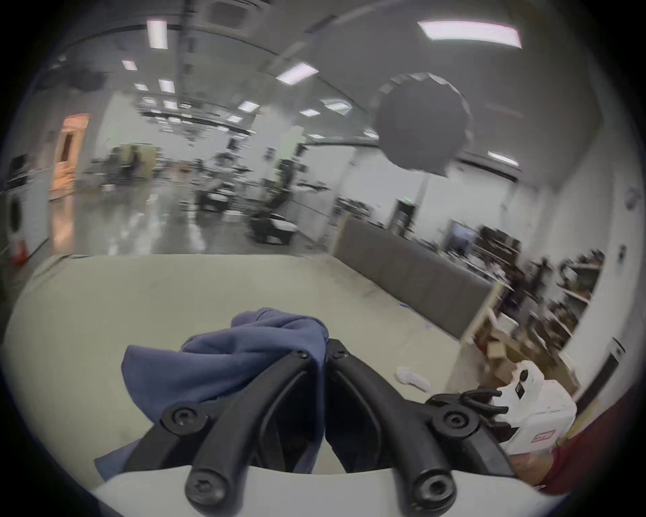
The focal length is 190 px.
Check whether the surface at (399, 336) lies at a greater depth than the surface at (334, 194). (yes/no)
No.

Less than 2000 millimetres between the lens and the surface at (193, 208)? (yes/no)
No.

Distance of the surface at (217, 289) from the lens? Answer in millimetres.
666

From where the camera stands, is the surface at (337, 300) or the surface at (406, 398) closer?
surface at (406, 398)

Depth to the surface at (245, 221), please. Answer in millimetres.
3463

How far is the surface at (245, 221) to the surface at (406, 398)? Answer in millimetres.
3678

